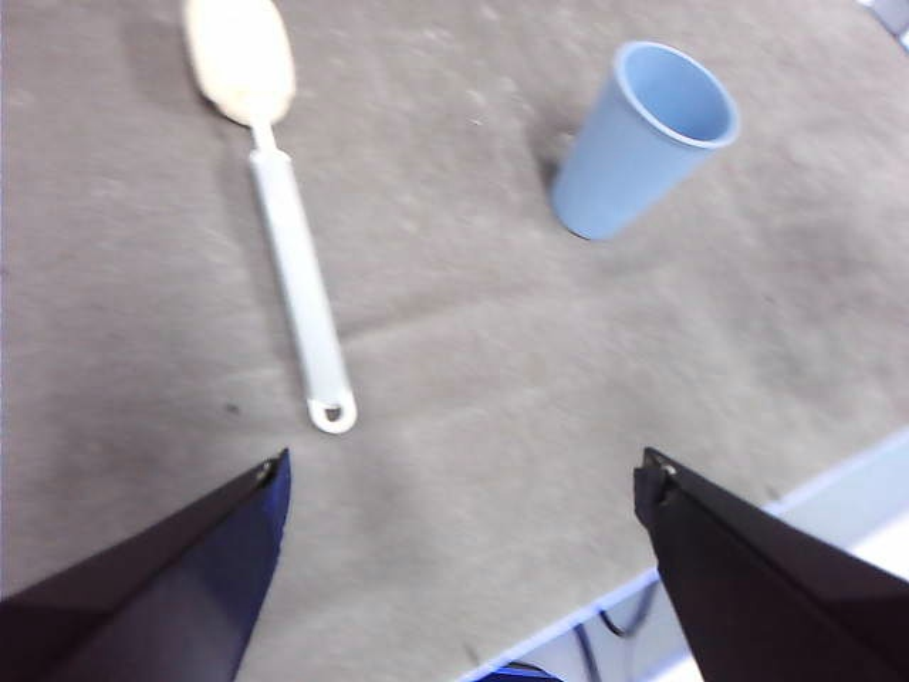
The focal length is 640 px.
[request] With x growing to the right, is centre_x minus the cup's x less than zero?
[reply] Yes
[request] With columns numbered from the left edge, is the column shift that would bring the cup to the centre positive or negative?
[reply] Negative
